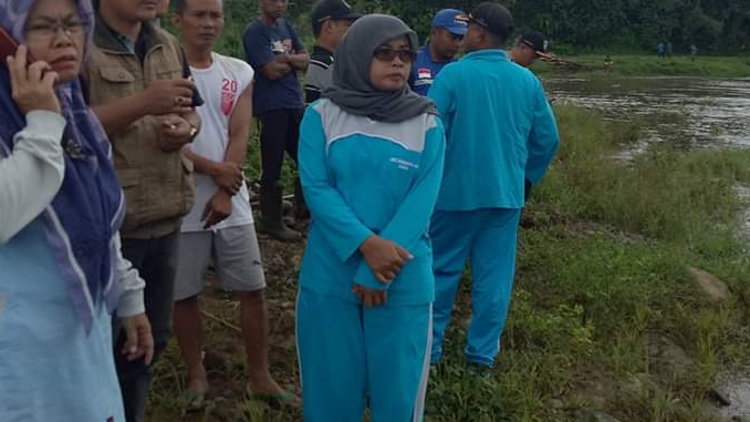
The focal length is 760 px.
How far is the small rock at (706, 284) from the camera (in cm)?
537.9
